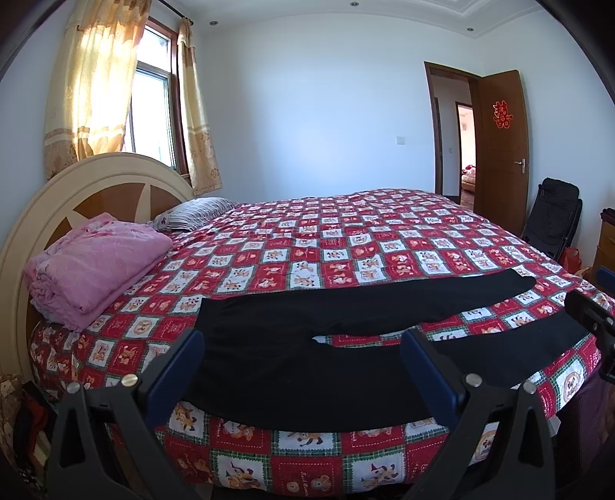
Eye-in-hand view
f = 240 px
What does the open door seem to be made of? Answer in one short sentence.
The door seems to be made of brown wood.
Which is the far one, the striped pillow at column 191, row 217 or the red checked cartoon cover at column 346, row 246?
the striped pillow
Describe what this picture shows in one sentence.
Two gripper jaws are in front of a bed with a red patterned cover, on which a pair of black trousers is spread out, in a bedroom with pale walls, a curtained window and an open door.
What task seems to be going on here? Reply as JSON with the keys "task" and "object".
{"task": "folding or straightening clothing", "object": "black trousers"}
